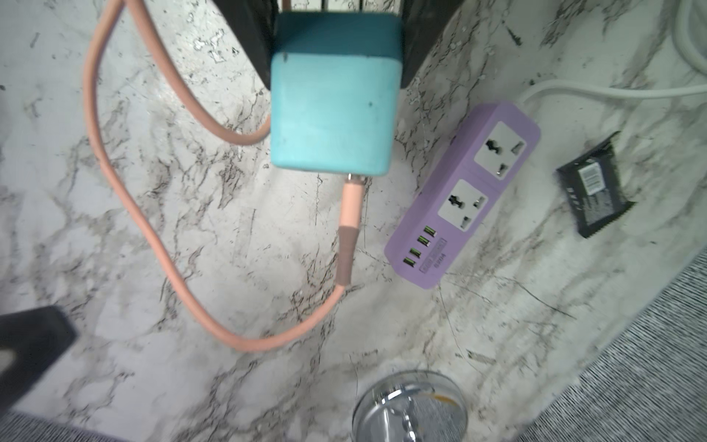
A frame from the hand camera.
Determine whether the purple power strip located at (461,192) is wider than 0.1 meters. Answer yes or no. No.
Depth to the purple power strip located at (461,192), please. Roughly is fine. Its depth is about 0.20 meters.
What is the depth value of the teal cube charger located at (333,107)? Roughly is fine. Somewhere near 0.07 meters.
